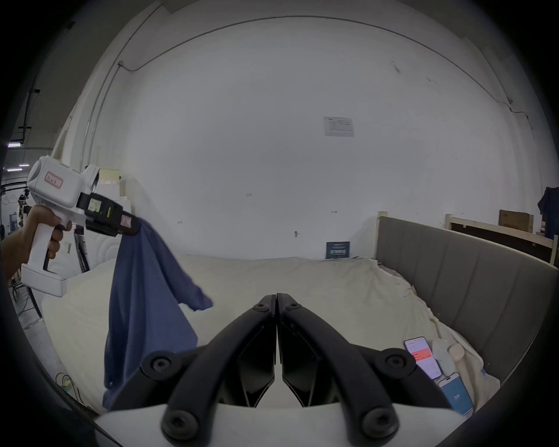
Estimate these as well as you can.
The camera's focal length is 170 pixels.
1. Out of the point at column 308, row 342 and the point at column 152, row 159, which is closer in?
The point at column 308, row 342.
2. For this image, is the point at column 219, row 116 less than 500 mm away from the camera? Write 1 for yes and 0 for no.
0
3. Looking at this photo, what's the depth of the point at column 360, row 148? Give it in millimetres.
1034 mm.
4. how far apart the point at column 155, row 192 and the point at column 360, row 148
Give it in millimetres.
1787 mm.
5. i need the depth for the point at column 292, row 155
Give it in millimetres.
1097 mm.
